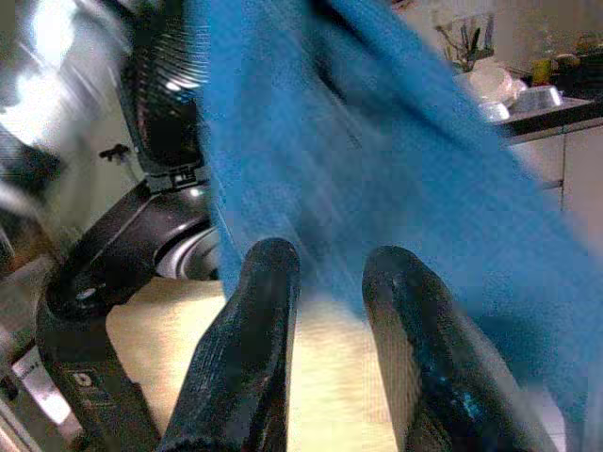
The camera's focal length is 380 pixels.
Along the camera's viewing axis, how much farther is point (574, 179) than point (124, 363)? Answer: 0.555 metres
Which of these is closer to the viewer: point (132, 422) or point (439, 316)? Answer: point (439, 316)
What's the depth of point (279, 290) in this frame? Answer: 0.076 metres
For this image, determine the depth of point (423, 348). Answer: 0.063 metres
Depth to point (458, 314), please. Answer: 0.068 metres
